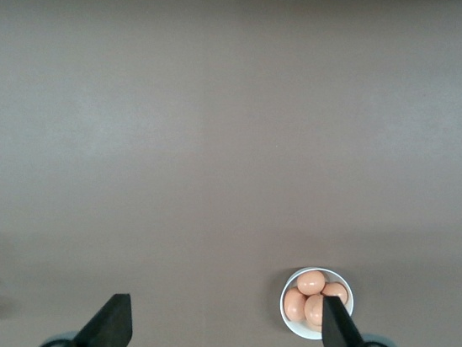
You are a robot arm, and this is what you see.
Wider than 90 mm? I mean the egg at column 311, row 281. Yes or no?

No

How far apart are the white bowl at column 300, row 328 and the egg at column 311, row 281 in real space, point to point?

Approx. 81 mm

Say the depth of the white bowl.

Approx. 529 mm

